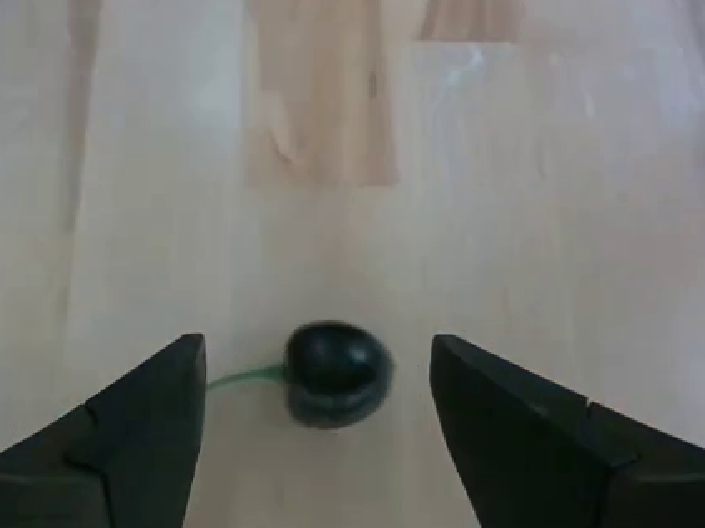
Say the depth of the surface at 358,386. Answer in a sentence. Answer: It's roughly 127 millimetres from the lens.
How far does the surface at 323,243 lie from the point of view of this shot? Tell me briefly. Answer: About 143 millimetres.
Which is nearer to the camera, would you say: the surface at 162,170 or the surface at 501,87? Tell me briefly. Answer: the surface at 162,170
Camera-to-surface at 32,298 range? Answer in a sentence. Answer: The depth is 127 millimetres.
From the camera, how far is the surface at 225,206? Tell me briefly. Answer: Roughly 142 millimetres from the viewpoint.
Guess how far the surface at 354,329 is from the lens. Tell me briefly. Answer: 134 millimetres, roughly.
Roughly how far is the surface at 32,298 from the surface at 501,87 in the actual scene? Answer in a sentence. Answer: I'd say 142 millimetres.
